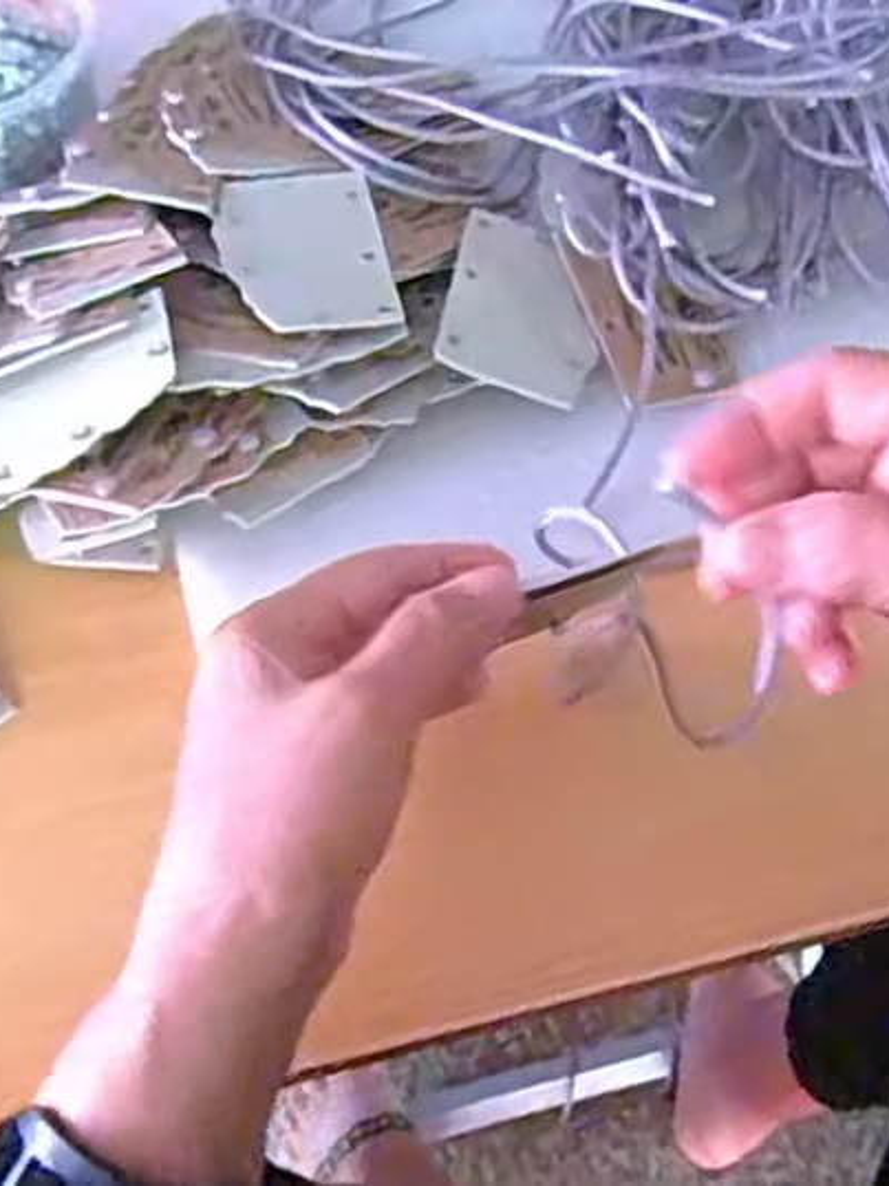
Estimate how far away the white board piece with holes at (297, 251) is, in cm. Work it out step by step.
Opposite edges: (217, 249), (387, 249)
True size ≈ 5.9 cm
Apparent size = 387 - 217 = 170 px
Focal length ≈ 1230 px
Depth = focal length * true size / apparent size = 1230 * 5.9 / 170 = 42.7 cm
